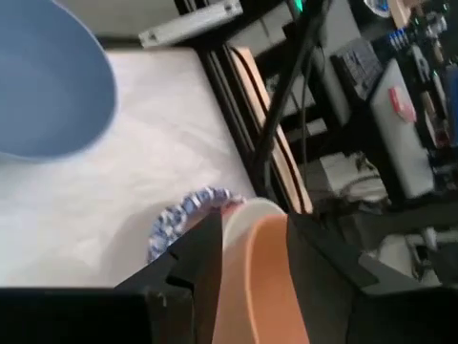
How far forward, along the gripper's axis, is the blue bowl near (15, 92) from the tips of the jaws?
[A] 19.6 centimeters
[B] 38.8 centimeters

[A]

Estimate the left/right move needed to align the gripper with the blue bowl near (15, 92).
[A] left 20.4 centimeters
[B] right 20.4 centimeters

[A]

